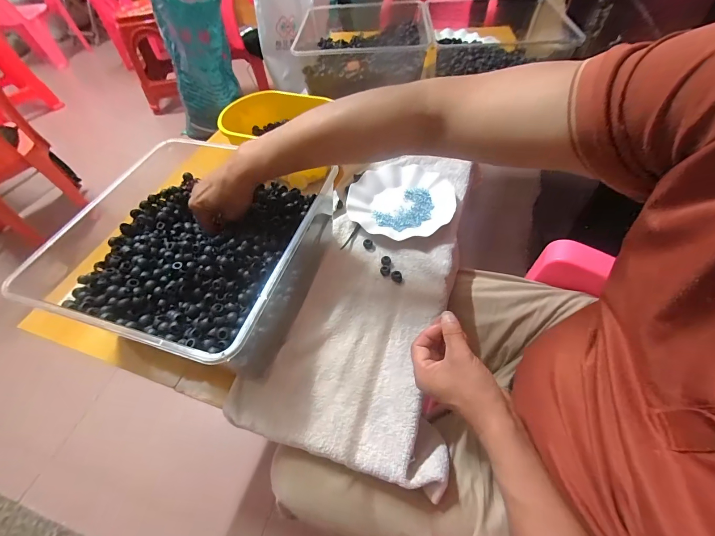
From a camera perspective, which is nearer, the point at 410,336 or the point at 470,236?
the point at 410,336

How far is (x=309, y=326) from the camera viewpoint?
450 millimetres

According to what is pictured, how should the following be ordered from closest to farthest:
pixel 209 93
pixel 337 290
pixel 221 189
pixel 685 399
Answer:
pixel 685 399
pixel 221 189
pixel 337 290
pixel 209 93

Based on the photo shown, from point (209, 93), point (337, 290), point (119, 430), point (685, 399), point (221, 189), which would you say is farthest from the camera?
point (209, 93)

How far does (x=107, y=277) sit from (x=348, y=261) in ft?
1.052

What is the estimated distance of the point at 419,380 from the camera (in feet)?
1.196

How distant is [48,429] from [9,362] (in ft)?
0.921

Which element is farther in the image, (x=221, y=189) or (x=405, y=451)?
(x=221, y=189)

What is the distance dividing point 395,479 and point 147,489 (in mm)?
718

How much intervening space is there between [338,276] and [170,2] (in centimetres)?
131.7

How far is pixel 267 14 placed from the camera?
130.6 centimetres

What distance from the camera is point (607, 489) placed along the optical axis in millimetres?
270

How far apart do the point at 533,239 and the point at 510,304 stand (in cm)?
59.9

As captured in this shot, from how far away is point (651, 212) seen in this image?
238 millimetres

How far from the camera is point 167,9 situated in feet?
3.868

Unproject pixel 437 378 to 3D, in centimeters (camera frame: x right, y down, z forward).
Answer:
(8.6, 11.9, 35.3)

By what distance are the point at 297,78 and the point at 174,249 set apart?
1.437 m

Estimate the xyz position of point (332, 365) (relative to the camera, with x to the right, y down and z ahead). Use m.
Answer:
(-0.033, 0.126, 0.424)

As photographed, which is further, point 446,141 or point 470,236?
point 470,236

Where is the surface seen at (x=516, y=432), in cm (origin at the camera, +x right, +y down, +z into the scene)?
(15.2, 15.7, 31.2)

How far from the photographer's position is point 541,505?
28.3 cm

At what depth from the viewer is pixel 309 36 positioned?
139.3cm

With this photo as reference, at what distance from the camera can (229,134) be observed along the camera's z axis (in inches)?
22.98
